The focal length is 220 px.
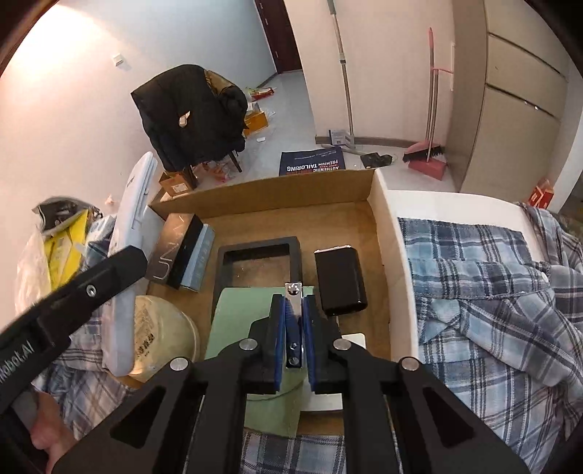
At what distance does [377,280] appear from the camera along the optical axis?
0.16m

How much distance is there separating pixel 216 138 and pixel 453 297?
4.238 ft

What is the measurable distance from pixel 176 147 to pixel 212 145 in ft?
0.83

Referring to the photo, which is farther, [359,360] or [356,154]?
[356,154]

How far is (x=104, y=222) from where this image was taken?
0.982ft

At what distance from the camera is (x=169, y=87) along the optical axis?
0.86m

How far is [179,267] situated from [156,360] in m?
0.08

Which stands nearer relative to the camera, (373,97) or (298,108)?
(373,97)

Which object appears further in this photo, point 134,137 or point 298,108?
point 298,108

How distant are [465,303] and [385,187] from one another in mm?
111

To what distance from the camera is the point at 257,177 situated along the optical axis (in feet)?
4.84

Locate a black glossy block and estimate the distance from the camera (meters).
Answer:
(340, 278), 0.138 meters

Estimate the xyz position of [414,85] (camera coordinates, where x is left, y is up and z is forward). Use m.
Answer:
(-0.724, 0.922, 0.919)

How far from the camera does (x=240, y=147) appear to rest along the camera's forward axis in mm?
1345

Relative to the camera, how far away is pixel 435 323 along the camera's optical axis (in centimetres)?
13.2

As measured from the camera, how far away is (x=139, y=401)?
0.04m

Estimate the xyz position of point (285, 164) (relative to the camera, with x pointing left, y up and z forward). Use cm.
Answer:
(3.4, 53.7, 146.5)

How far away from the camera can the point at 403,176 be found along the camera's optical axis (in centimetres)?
117.3

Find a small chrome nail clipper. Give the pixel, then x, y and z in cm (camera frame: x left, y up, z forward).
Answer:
[293, 303], at (-0.2, -3.1, 11.4)
